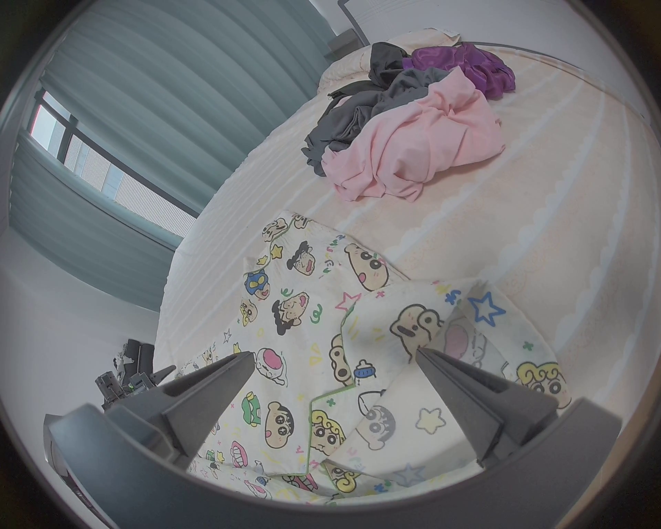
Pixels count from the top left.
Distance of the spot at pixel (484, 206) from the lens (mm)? about 136 millimeters
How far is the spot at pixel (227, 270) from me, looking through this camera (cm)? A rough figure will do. about 38 centimeters
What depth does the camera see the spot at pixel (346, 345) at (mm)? about 147 millimeters
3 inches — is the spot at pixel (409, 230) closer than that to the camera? no
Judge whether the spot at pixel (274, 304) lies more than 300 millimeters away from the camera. no
